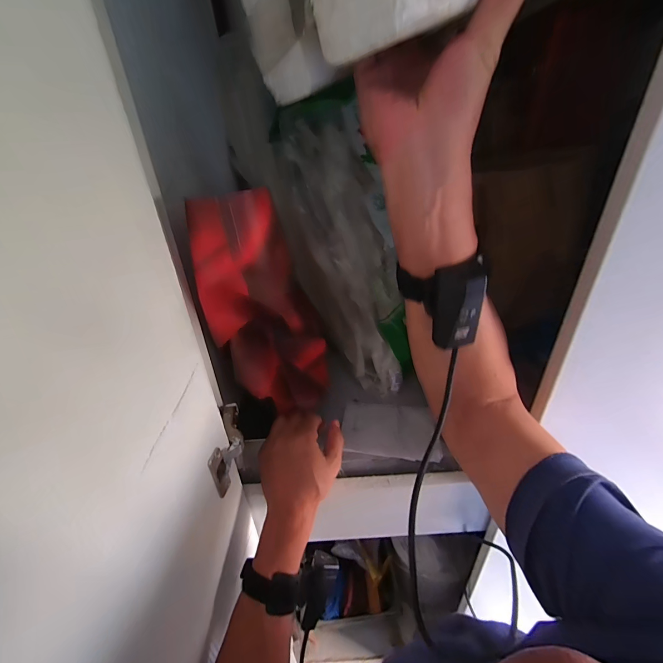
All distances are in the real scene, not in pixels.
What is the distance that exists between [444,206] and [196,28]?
447mm

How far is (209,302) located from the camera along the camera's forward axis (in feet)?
1.09

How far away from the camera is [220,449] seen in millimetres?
336

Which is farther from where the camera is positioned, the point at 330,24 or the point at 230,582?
the point at 230,582

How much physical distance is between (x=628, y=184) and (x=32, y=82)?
63.4 centimetres

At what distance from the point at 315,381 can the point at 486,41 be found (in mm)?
401

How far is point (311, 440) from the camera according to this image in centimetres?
39.9

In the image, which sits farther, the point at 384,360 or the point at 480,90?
the point at 384,360

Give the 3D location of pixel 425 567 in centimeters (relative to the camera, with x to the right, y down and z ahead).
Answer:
(26.3, 65.8, 88.5)

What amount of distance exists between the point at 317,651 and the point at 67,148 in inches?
51.68

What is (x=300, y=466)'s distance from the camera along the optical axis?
1.258ft

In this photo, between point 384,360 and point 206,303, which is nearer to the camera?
point 206,303

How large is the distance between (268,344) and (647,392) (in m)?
0.97

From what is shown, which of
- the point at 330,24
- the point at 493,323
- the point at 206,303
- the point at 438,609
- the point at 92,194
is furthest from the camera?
the point at 438,609

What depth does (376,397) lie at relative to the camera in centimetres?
56.4

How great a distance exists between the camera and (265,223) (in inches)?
11.06

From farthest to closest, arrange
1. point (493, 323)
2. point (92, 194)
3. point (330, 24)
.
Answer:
point (92, 194) → point (493, 323) → point (330, 24)

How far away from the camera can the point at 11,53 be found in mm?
369

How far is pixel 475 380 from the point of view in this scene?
304mm

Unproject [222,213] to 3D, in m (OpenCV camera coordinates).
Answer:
(-0.089, -0.096, 0.259)

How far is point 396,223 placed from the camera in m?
0.26

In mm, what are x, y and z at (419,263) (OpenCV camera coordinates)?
(74, -56, 265)

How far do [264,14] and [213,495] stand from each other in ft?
1.43
